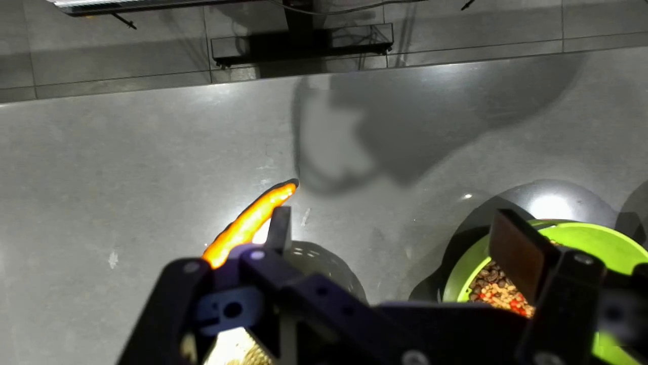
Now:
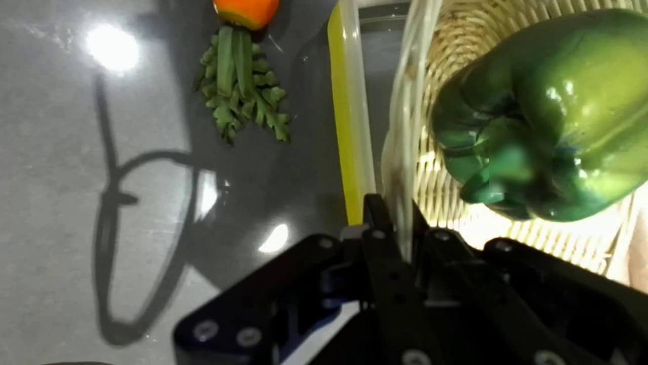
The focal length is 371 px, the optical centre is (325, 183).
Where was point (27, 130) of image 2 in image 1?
[79, 303]
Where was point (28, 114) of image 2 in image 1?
[83, 295]
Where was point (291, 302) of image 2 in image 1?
on the gripper
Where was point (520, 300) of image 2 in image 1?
on the gripper
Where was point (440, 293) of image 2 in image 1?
on the gripper
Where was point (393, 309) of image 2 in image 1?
on the gripper
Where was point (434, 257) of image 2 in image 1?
on the gripper
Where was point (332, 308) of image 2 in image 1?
on the gripper
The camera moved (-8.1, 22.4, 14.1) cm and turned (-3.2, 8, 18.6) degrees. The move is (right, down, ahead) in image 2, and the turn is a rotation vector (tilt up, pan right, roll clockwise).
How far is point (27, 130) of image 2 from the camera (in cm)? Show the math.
In image 1: (79, 303)
Lens distortion: small
With the camera's turn undone = (79, 303) rotated by (3.2, -8, -18.6) degrees = (59, 378)
Shift in y = 378 − 130 = 248 px
Pixels from centre = 378 − 183 = 195 px
Depth = (focal length × move down − pixels from centre × move ahead) ÷ shift = (371 × 22.4 − 195 × 14.1) ÷ 248 = (8310.4 − 2749.5) ÷ 248 = 5560.9 ÷ 248 = 22.4 cm
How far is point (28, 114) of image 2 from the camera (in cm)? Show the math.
In image 1: (83, 295)
Lens distortion: small
With the camera's turn undone = (83, 295) rotated by (3.2, -8, -18.6) degrees = (60, 368)
Shift in y = 368 − 114 = 254 px
Pixels from centre = 368 − 183 = 185 px
Depth = (focal length × move down − pixels from centre × move ahead) ÷ shift = (371 × 22.4 − 185 × 14.1) ÷ 254 = (8310.4 − 2608.5) ÷ 254 = 5701.9 ÷ 254 = 22.4 cm
